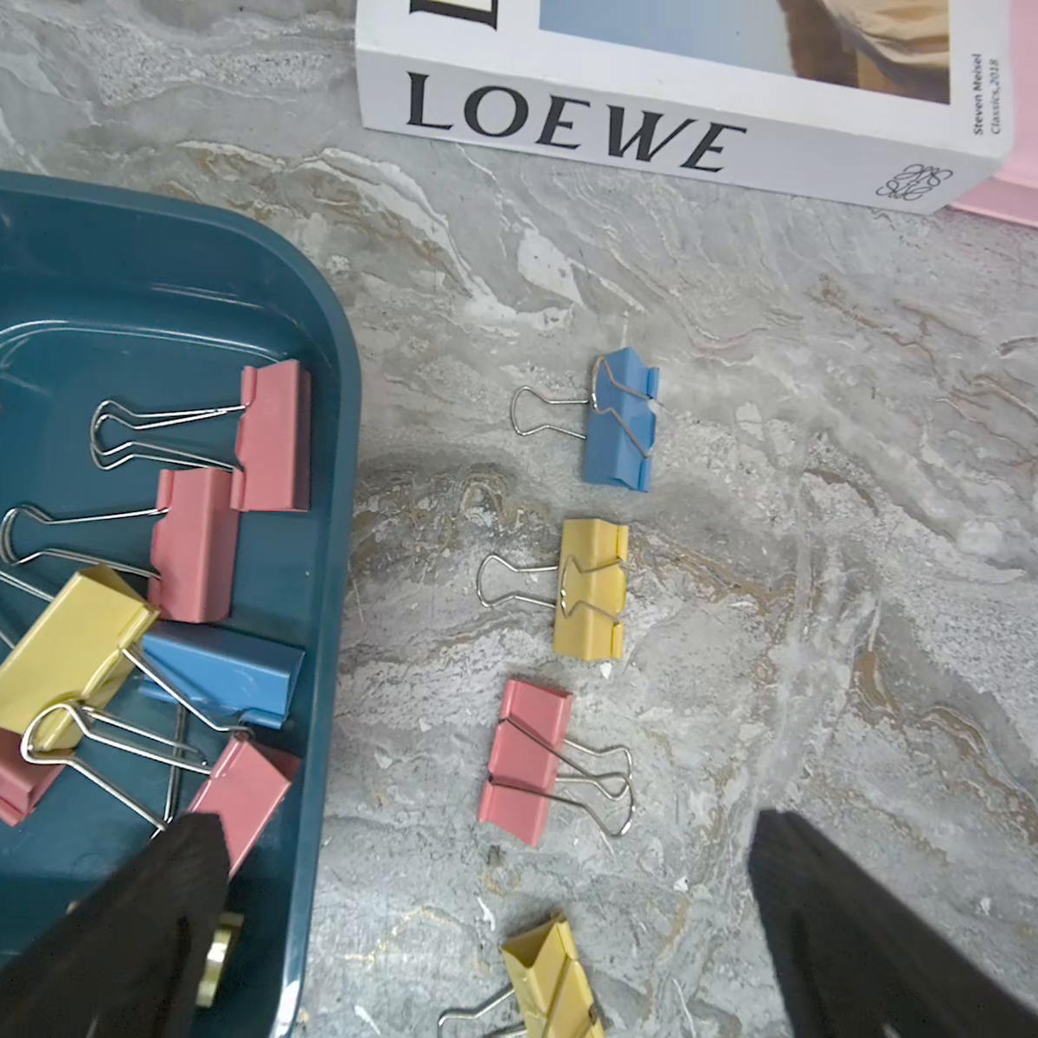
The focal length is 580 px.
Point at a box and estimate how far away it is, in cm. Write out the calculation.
Pixel: (829, 99)
Opposite edges: (362, 106), (1011, 106)
Size in the image = 1011 − 362 = 649 px
True size ≈ 27.2 cm
Distance = focal length × true size ÷ size in the image = 580 × 27.2 ÷ 649 = 24.3 cm
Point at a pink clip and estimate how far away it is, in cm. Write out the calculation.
Pixel: (276, 391)
Opposite edges: (270, 510), (272, 364)
Size in the image = √((272 − 270)² + (510 − 364)²) = 146 px
True size ≈ 5.0 cm
Distance = focal length × true size ÷ size in the image = 580 × 5.0 ÷ 146 = 19.9 cm
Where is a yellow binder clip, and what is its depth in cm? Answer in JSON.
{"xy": [587, 603], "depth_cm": 22.2}
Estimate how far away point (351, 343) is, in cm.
16.9
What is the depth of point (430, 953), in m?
0.222
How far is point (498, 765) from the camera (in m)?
0.226
